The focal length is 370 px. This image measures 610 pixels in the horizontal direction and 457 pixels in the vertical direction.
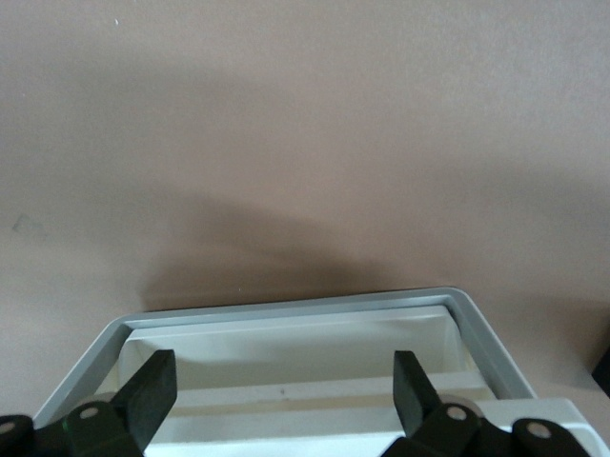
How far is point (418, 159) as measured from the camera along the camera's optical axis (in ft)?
0.82

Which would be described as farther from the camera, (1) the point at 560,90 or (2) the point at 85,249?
(2) the point at 85,249

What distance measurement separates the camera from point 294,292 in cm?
30.1

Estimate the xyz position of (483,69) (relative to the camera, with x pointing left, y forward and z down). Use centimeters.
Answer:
(-10.8, 22.6, -10.1)

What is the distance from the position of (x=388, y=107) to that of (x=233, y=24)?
0.357 ft

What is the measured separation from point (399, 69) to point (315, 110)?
5.8cm

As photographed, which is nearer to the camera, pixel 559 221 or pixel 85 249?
pixel 559 221

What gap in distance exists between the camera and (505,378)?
21.1 cm

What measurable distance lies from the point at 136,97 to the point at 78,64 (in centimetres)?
4.0

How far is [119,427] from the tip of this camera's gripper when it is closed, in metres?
0.08

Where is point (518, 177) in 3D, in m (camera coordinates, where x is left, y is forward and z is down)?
(-0.144, 0.252, -0.038)

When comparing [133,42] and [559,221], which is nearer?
[133,42]

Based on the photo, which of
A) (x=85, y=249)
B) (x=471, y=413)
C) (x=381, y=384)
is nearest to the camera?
(x=471, y=413)

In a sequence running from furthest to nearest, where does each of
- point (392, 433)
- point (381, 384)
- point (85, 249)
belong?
point (85, 249) > point (381, 384) > point (392, 433)

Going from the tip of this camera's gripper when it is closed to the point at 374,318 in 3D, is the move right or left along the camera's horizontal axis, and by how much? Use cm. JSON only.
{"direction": "right", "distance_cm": 6.0}

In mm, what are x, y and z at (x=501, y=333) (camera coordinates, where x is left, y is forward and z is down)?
(-162, 306, 85)

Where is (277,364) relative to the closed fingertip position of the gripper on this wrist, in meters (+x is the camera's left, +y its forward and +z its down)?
(0.014, 0.133, 0.044)

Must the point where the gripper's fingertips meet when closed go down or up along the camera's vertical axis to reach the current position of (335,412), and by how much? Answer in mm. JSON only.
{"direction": "down", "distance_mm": 25}

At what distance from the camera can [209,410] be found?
22.1cm

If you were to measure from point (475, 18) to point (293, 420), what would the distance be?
0.798ft

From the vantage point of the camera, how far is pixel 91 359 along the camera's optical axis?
261 mm

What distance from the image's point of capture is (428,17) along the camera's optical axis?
0.710 ft

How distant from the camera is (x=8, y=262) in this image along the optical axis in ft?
0.99

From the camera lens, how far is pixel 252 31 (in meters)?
0.23

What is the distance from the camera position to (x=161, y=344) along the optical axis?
0.29 meters

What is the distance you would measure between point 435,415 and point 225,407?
153 mm

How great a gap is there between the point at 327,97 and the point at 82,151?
177 millimetres
